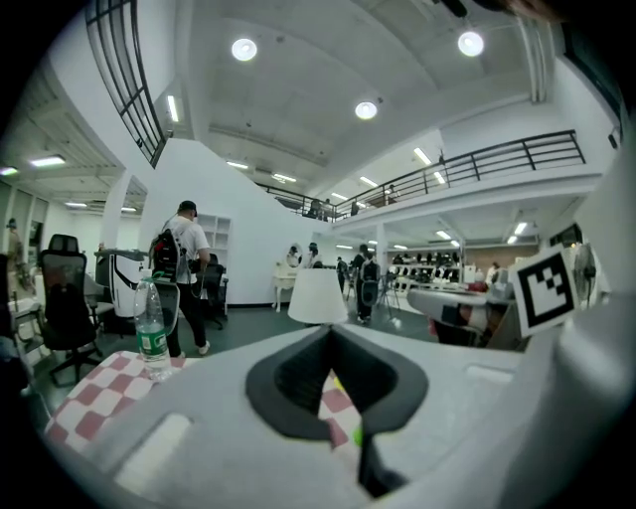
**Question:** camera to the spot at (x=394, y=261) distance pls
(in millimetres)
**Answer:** 3607

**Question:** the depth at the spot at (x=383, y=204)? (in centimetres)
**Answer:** 429.0

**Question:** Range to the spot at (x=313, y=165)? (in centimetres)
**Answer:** 605.5

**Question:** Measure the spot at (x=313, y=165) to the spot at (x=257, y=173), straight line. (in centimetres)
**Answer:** 259.2

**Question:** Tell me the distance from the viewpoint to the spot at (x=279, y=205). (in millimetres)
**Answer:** 3174

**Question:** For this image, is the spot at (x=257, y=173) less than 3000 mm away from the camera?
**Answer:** No

